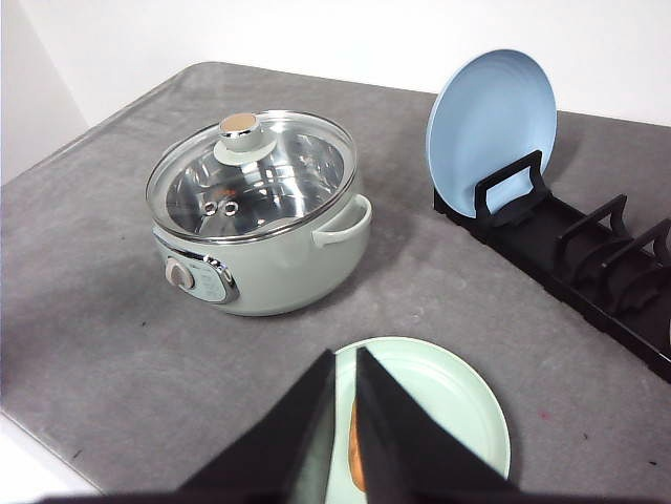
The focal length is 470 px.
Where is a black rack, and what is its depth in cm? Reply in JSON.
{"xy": [636, 291], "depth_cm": 49.7}
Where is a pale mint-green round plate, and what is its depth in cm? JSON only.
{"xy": [441, 382], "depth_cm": 46.5}
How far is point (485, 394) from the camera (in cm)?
43.6
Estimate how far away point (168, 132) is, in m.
0.90
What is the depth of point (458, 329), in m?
0.51
